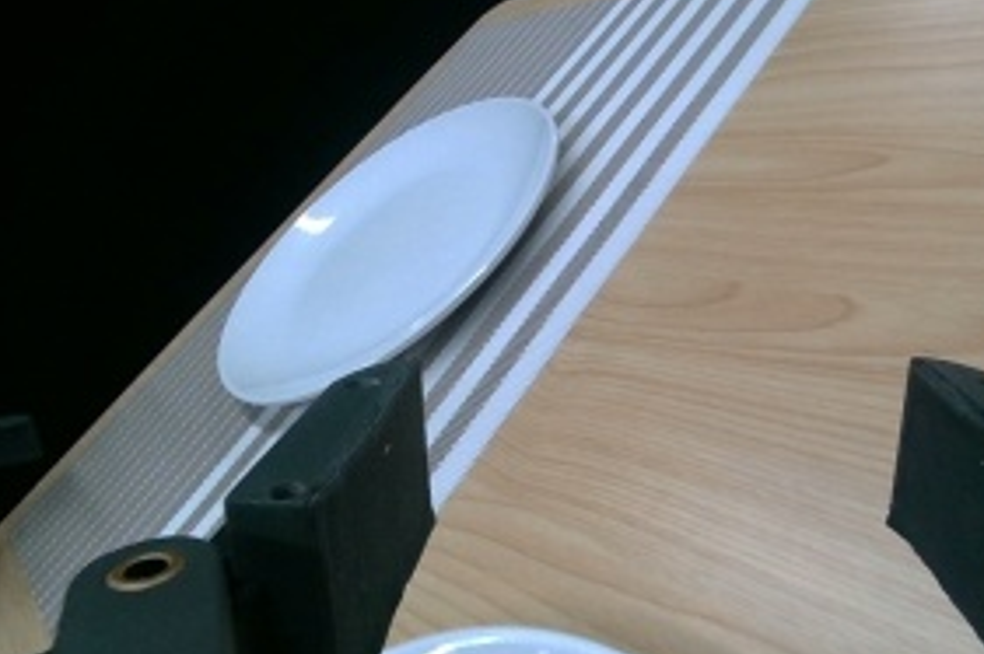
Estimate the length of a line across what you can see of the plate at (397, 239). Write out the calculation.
Physical size ~ 20.1 cm
Edge pixels: (226, 381), (551, 121)
Size in pixels = sqrt((551 - 226)**2 + (381 - 121)**2) = 416 px
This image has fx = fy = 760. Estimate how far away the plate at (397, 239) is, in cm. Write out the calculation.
Distance from the camera = focal length * physical size / size in pixels = 760 * 20.1 / 416 = 36.7 cm
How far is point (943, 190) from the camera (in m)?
0.228
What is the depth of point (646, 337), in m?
0.256
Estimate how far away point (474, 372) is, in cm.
29.3
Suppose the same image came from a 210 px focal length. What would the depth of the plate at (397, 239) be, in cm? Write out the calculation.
Distance from the camera = focal length * physical size / size in pixels = 210 * 20.1 / 416 = 10.1 cm
